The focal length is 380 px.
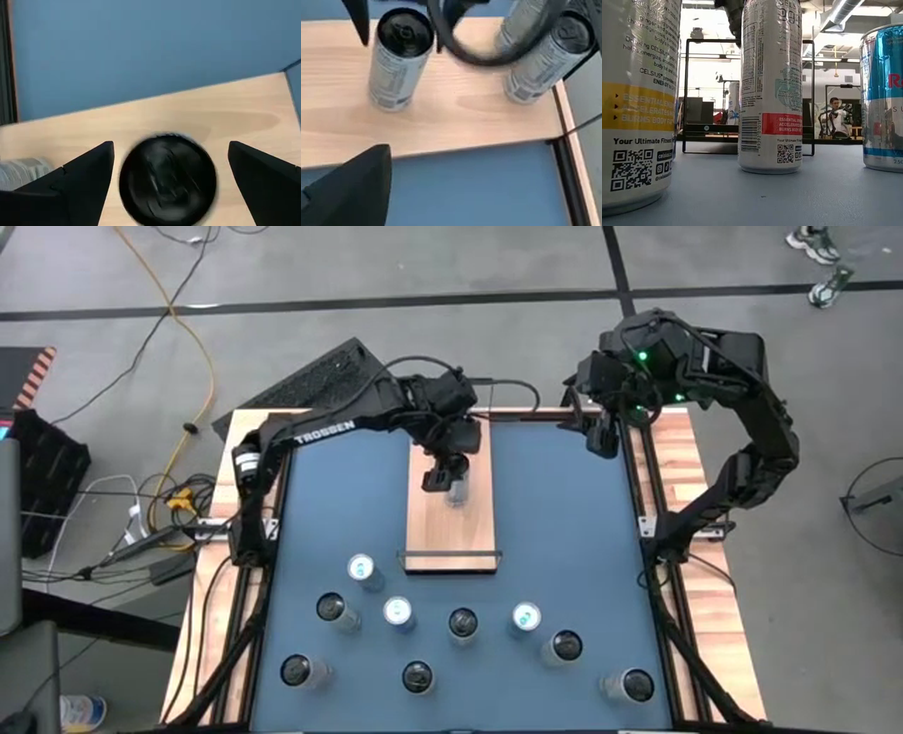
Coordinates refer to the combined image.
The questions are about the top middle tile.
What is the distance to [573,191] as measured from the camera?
0.523 meters

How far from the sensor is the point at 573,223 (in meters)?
0.514

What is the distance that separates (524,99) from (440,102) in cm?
11.6

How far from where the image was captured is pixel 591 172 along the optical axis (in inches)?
57.83

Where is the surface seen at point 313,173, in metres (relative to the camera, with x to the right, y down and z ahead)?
(-0.170, 0.074, 0.485)

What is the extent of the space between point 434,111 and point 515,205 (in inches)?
6.51

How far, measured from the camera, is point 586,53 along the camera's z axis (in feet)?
1.327

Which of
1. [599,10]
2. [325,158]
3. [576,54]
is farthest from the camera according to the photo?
[599,10]

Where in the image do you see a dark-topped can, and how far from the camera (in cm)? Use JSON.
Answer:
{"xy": [397, 61], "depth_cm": 37.2}

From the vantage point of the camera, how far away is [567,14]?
1.351 feet

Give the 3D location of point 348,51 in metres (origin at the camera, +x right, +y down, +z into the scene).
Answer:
(-0.135, -0.082, 0.508)

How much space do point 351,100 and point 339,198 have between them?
0.429 metres

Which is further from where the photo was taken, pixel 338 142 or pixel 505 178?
pixel 505 178

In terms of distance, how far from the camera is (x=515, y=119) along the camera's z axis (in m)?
0.525

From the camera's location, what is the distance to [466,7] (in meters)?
0.319

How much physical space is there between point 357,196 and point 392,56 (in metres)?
0.301

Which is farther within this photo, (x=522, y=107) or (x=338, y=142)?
(x=522, y=107)

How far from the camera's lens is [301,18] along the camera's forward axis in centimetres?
55.6
